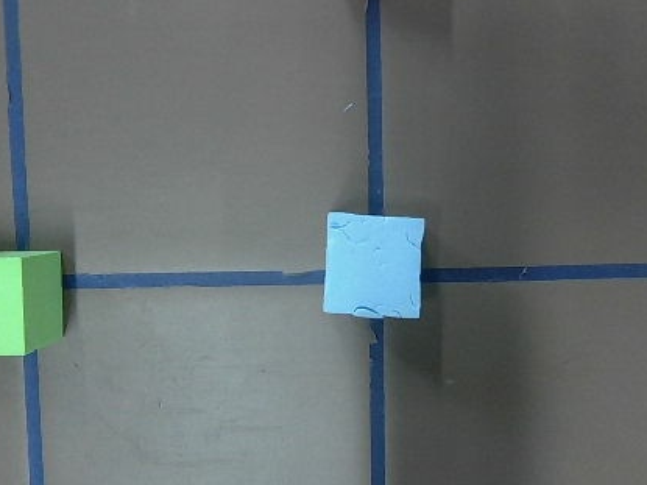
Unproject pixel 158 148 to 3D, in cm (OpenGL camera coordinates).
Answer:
(-11.0, 6.2, -48.8)

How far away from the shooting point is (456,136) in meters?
0.48

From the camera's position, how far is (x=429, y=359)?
19.25 inches

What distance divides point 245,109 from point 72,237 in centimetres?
14.5

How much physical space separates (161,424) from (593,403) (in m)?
0.30

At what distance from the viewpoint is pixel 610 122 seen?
0.48 m

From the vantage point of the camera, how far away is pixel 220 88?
48.5 centimetres

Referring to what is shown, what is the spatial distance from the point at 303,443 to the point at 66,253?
207 mm

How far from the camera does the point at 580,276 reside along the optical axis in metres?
0.48

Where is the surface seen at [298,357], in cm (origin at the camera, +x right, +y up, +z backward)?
(-1.7, -7.9, -49.1)

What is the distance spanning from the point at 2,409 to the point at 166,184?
0.633ft

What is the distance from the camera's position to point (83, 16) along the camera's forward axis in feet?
1.59

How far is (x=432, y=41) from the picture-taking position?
1.577 ft

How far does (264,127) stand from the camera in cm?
48.6

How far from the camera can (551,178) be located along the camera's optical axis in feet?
1.58

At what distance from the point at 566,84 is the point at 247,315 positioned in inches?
10.32

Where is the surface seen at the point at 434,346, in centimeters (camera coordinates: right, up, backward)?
(7.5, -7.1, -48.8)

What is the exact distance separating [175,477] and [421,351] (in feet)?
0.63
